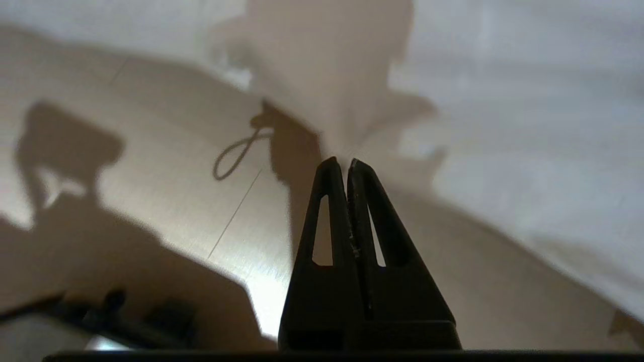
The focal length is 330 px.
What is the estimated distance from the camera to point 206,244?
64.7cm

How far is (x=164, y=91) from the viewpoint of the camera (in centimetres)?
64.4

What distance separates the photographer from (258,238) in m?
0.644

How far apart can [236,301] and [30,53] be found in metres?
0.640

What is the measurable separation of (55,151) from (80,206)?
124mm

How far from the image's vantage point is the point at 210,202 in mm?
645

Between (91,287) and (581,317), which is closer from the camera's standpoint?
(91,287)

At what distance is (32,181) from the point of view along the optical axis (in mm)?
634

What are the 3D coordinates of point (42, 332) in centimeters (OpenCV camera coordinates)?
(-32.2, 17.2, 36.9)

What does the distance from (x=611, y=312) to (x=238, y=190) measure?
2.872ft

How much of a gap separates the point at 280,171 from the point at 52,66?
49.7 cm

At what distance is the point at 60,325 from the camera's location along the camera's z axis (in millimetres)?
374

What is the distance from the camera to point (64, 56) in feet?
2.096

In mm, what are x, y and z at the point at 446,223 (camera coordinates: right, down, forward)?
(266, 90, 703)

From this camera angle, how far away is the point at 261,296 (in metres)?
0.651

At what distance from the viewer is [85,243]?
630mm

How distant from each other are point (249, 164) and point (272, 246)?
171 millimetres

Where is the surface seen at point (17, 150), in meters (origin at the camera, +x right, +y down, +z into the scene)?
(-0.601, -0.064, 0.632)

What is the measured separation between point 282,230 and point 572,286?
0.668m
